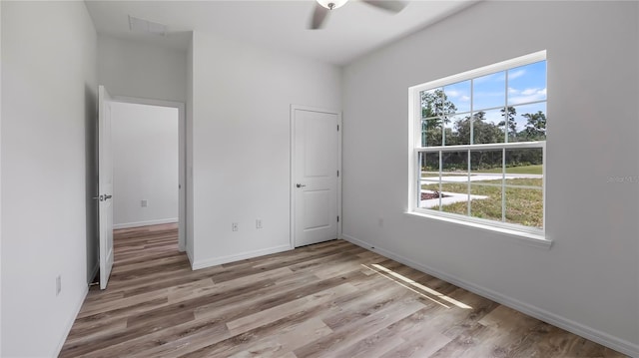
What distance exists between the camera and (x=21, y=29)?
1402 mm

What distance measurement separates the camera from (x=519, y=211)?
2.41 metres

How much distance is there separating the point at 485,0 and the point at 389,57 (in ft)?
3.75

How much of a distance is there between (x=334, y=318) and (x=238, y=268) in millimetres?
1453

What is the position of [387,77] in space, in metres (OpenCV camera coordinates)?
(0.86, -1.29, 3.47)

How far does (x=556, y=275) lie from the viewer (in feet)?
6.85

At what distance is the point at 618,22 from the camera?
1790 mm

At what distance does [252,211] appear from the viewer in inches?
140

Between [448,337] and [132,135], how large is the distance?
5900 millimetres

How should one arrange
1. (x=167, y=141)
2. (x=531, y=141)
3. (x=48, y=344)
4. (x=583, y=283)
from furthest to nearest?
(x=167, y=141), (x=531, y=141), (x=583, y=283), (x=48, y=344)

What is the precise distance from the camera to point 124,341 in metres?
1.87

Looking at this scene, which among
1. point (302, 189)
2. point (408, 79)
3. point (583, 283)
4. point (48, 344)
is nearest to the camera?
point (48, 344)

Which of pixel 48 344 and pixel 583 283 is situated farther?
pixel 583 283

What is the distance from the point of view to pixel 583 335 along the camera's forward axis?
1.95 metres

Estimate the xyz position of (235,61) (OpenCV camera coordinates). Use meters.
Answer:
(-1.03, -1.44, 3.35)

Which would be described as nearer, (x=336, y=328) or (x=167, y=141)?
(x=336, y=328)

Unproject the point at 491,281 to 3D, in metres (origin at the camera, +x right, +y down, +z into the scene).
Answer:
(1.55, 0.93, 2.48)

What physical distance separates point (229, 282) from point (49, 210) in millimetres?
1592

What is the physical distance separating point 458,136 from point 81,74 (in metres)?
3.65

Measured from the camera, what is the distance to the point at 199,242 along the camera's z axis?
3188 millimetres

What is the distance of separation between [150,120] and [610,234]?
257 inches

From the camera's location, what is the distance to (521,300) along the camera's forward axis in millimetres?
2283
